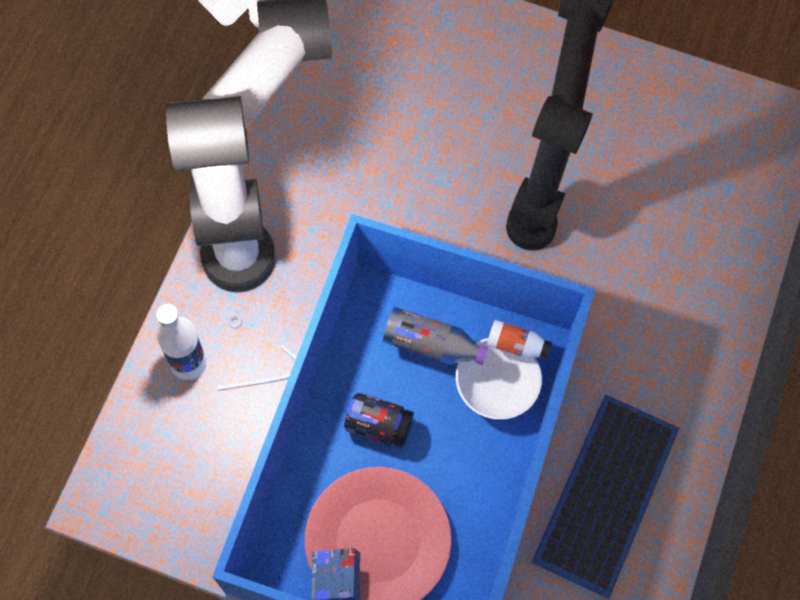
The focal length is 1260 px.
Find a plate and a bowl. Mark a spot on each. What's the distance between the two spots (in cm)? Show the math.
Plate: pixel (384, 531), depth ~ 197.9 cm
Bowl: pixel (499, 383), depth ~ 207.0 cm
Difference across the image ~ 29.4 cm
Depth difference = 207.0 - 197.9 = 9.1 cm
Straight-line distance = sqrt(difference across the image**2 + depth difference**2) = sqrt(29.4**2 + 9.1**2) = 30.8 cm
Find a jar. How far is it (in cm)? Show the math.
Location: (378, 420)
Edges: (348, 410), (409, 430)
Span in pixels = sqrt((409 - 348)**2 + (430 - 410)**2) = 64 px
Real span ~ 10.1 cm
Depth = focal length * real span / span in pixels = 1260 * 10.1 / 64 = 198.8 cm
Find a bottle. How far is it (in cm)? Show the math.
Location: (180, 344)
Edges: (162, 349), (195, 333)
Span in pixels = sqrt((195 - 162)**2 + (349 - 333)**2) = 37 px
Real span ~ 5.6 cm
Depth = focal length * real span / span in pixels = 1260 * 5.6 / 37 = 190.7 cm
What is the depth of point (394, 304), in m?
2.121
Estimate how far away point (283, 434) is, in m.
1.936
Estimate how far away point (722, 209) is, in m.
2.198
